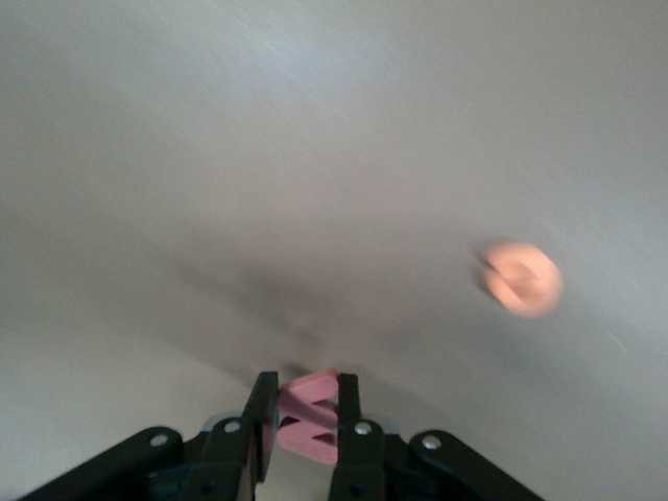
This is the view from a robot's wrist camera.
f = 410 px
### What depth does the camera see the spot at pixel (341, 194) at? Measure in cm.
16.7

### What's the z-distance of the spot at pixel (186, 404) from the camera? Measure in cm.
18.9

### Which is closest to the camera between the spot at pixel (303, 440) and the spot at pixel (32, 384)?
spot at pixel (303, 440)

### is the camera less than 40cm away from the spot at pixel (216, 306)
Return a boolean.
true

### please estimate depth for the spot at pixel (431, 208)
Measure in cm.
16.6

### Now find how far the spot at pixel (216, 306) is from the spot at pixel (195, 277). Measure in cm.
1.6

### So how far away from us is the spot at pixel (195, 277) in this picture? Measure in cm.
17.7

